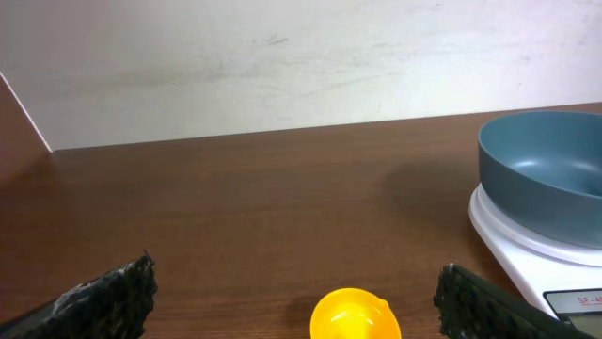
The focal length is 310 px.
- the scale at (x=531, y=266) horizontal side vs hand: right
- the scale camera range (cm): 25.9
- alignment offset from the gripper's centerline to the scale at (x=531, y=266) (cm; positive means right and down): [19.8, 11.7]
